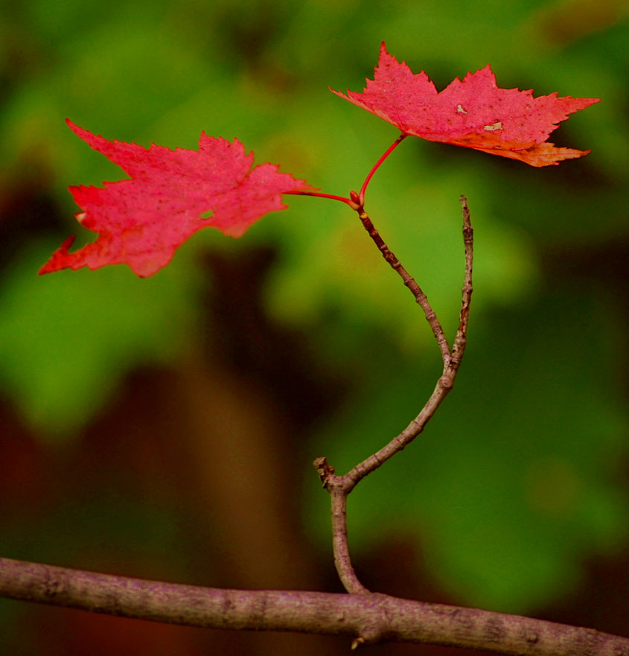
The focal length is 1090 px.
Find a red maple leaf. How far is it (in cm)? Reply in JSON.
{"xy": [169, 201], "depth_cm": 25.8}
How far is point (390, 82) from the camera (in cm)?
30.4
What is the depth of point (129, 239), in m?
0.248
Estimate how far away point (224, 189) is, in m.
0.263
